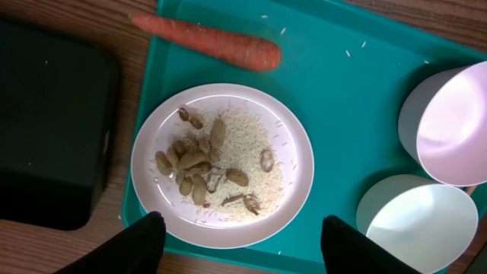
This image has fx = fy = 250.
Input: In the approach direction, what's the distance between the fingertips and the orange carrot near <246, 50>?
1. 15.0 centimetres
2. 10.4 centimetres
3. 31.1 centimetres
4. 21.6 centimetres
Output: 1
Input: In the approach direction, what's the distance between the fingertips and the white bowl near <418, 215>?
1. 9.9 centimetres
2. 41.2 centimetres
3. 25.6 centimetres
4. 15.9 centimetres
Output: 4
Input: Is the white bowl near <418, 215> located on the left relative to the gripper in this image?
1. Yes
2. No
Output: 2
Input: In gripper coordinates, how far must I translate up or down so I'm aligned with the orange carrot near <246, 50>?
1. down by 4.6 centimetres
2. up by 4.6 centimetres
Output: 2
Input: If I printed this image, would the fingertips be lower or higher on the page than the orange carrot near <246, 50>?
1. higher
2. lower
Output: 2
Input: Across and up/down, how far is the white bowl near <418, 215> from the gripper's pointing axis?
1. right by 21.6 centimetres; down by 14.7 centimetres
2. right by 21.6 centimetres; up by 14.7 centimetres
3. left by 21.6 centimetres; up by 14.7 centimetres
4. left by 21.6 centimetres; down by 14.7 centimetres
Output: 1
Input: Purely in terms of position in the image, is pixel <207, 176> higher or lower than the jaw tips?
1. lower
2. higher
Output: 2
